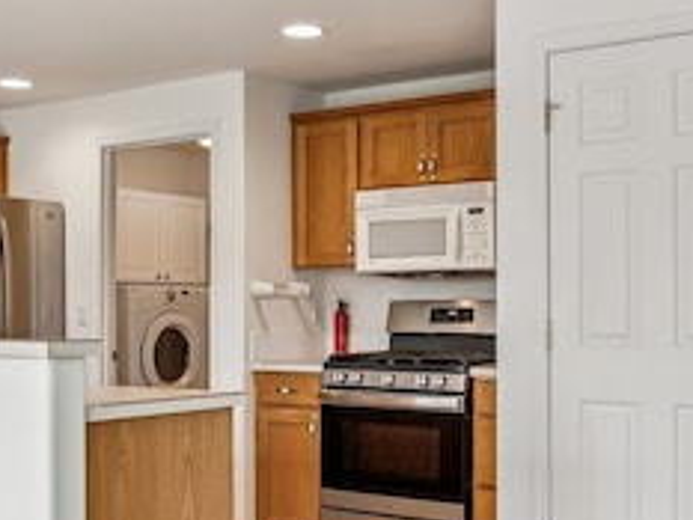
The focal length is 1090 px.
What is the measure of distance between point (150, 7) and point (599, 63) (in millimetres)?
1727

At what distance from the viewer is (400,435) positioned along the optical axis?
15.8ft

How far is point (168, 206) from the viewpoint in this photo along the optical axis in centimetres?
697

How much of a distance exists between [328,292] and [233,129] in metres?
1.05

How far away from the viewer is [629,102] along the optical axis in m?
3.66

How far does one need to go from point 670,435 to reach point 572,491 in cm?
41

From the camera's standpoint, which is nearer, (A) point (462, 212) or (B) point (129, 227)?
(A) point (462, 212)

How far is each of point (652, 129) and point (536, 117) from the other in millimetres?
417

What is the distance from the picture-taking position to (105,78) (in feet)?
18.2

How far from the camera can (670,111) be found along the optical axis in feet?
11.7

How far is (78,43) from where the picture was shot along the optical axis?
15.8ft

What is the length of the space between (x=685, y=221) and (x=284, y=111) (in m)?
2.63

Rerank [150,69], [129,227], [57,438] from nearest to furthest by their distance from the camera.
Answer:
[57,438] < [150,69] < [129,227]

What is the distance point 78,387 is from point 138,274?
3.99 meters

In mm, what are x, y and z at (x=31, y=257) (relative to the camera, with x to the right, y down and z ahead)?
(-1680, -12, 5837)

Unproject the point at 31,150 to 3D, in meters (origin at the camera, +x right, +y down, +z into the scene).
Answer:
(-1.79, -0.62, 6.26)

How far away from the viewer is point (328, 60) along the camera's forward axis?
204 inches

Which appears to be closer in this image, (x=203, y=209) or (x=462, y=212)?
(x=462, y=212)

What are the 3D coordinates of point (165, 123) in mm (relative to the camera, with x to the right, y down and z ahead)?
(-937, -704, 5672)

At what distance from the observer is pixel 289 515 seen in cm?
524

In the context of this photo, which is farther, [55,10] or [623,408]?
[55,10]

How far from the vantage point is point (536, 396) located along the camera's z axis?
3.80 meters

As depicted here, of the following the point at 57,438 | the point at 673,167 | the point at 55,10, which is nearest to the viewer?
the point at 57,438
